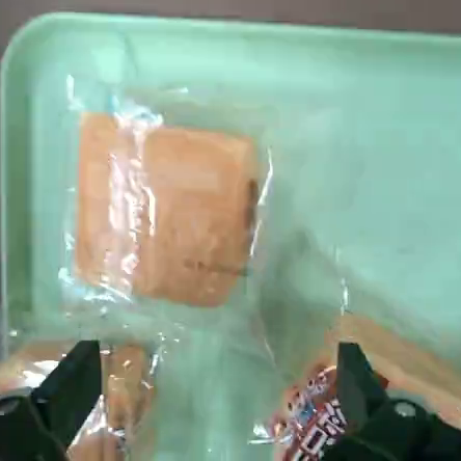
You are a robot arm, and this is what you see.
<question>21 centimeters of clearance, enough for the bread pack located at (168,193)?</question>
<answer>yes</answer>
